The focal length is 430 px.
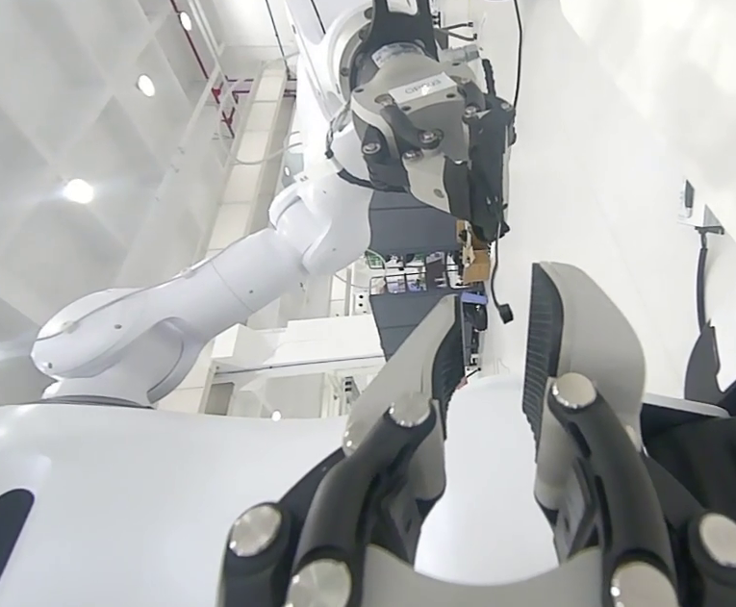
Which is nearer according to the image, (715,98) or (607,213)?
(715,98)

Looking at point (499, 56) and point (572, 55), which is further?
point (499, 56)

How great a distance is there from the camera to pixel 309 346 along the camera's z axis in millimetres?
6455

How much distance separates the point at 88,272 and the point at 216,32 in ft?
12.948

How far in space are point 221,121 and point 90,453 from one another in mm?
7416

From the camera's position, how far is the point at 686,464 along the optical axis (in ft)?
1.731

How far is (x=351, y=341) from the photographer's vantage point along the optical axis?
643.9cm

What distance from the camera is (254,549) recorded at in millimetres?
75

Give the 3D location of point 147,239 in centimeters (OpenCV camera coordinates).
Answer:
(-247.6, -78.7, 603.6)

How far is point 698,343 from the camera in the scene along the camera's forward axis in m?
0.696

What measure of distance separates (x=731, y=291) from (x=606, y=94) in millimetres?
1082

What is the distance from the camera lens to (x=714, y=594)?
0.051 m

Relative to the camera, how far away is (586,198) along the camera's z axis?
1.926 m

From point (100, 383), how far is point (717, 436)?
0.780 m

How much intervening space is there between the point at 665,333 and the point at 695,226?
0.445 m

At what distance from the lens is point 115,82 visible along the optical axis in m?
5.663

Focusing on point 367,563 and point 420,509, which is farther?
point 420,509

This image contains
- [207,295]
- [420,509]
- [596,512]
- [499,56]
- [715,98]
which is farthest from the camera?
[499,56]

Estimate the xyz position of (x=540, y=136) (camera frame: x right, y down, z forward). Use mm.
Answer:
(1104, -1091, 2559)

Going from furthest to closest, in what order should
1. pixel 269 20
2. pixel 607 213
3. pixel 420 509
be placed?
pixel 269 20
pixel 607 213
pixel 420 509

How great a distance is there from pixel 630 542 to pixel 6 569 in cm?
44.8

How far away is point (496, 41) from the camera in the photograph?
3.401m

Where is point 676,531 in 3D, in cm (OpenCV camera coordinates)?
(4.9, 3.7, 5.9)
